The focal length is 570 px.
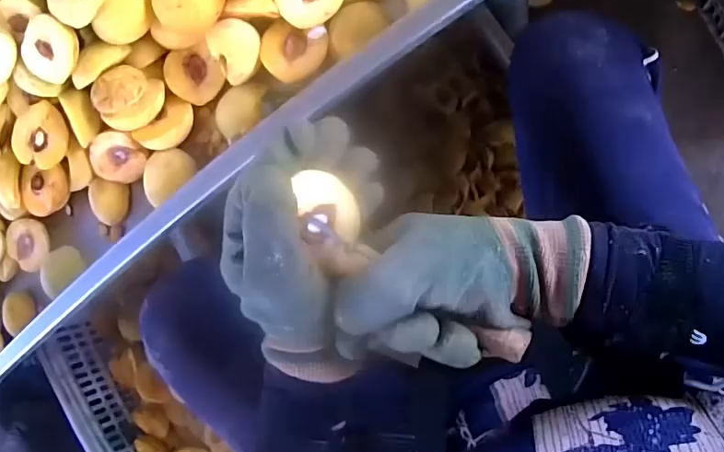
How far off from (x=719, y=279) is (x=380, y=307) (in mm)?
180

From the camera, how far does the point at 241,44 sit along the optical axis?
0.46 m

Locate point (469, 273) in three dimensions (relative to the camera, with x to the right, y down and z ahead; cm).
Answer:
(5.2, 2.3, 27.2)

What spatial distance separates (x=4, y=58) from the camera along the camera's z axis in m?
0.44

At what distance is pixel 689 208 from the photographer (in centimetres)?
37.6

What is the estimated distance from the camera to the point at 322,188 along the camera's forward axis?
12.93 inches

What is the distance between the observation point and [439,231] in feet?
0.94

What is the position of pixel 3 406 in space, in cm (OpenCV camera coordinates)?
(-73.2, 37.3, 94.6)

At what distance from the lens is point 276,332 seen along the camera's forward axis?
312 mm

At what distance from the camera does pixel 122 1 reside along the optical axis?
16.57 inches

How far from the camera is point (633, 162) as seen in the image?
1.178ft

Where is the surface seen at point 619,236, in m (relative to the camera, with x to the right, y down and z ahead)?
(0.135, 0.006, 0.276)

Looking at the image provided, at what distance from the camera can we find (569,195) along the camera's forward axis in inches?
15.57

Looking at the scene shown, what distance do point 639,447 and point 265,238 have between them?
0.22 meters
